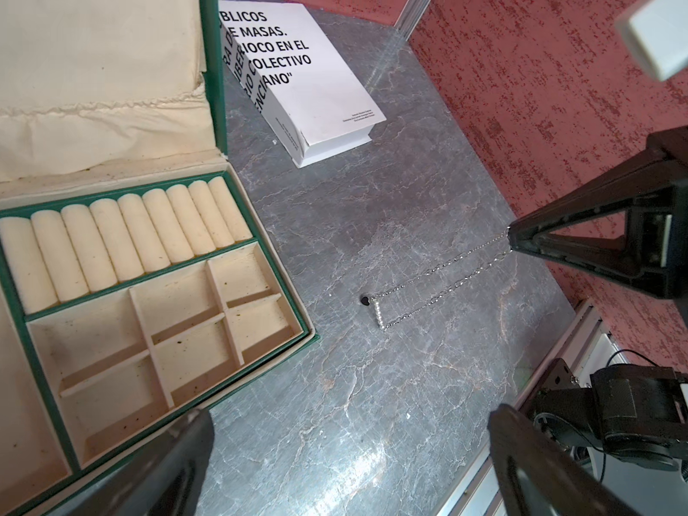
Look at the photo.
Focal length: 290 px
### What distance is there between the surface at (382, 24) and the surface at (430, 121) (metres)? Answer in JSON.
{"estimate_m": 0.301}

### What distance separates the surface at (430, 121) from the camera (metres)? Answer in JSON.
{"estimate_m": 0.587}

### From the camera's point of view, is the surface at (379, 489) more than 0.1 m away? Answer in JSON.
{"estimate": true}

### How far into the scene is the surface at (283, 155), counting from the camera (metres)? Answer in JSON.
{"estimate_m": 0.377}

### How far is the surface at (160, 355) from me, looking through this camera (metres)? Answer in JSON.
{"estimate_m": 0.201}

### Of the two, the surface at (9, 304) and the surface at (382, 24), which is closest to the camera? Answer in JSON.
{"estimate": "surface at (9, 304)"}

### Find the distance between the surface at (283, 155) and the surface at (9, 304). Use metres. Answer in JSON.
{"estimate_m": 0.280}

